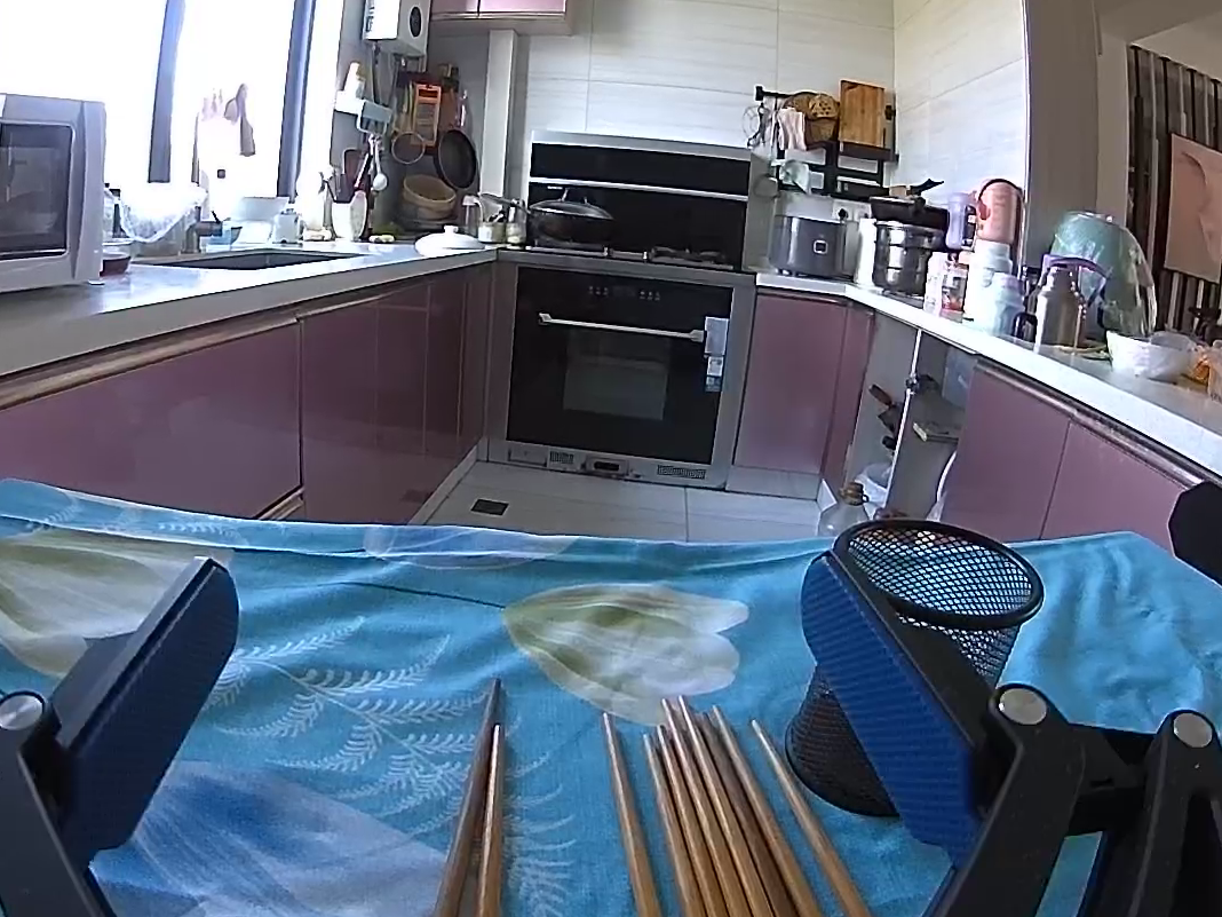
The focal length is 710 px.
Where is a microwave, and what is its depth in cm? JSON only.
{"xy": [10, 172], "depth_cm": 66.6}
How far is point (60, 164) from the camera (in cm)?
72.6
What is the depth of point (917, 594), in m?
0.25
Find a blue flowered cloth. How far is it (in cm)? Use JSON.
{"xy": [278, 875], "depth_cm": 17.5}
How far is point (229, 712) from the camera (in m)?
0.25
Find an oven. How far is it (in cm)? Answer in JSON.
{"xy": [627, 358], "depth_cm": 243.3}
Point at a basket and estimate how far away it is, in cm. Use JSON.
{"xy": [958, 585], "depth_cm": 24.1}
